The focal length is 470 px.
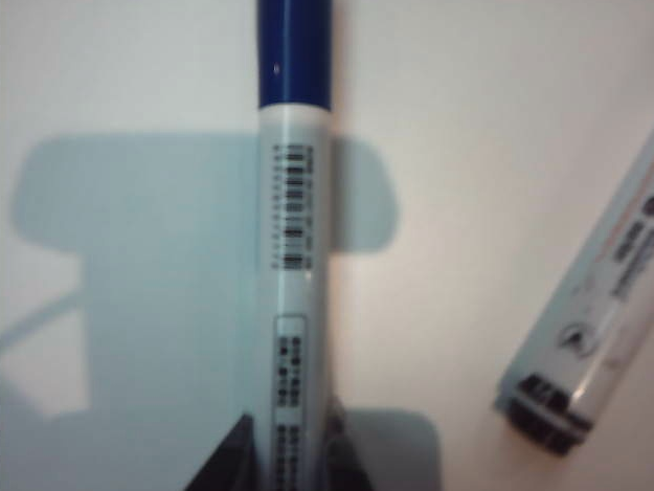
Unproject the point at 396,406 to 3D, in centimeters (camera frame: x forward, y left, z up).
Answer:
(10.5, -1.5, -3.6)

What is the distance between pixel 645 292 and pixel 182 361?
0.095 meters

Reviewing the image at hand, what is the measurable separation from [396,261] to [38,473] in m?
0.092

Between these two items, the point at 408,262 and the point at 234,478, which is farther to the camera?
the point at 408,262

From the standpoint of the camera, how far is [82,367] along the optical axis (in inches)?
4.15

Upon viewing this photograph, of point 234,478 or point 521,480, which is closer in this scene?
point 234,478

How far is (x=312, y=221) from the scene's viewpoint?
8.8 centimetres

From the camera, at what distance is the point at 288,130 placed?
8.7 cm

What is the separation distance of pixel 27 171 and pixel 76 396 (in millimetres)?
50

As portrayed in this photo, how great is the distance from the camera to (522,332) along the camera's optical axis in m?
0.104

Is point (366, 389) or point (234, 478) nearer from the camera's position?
point (234, 478)

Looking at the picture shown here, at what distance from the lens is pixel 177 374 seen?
0.105m

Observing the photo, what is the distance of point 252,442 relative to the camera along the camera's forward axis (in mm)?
91

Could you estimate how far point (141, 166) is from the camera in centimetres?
10.4

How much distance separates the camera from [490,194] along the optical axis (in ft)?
0.340

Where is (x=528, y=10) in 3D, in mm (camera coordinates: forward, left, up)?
(103, -44, 51)

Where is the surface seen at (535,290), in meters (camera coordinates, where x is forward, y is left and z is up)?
(0.104, -0.046, -0.010)

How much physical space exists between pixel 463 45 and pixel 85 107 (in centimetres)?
8.2

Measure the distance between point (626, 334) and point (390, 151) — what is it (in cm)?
5.9

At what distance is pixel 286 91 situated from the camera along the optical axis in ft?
0.286
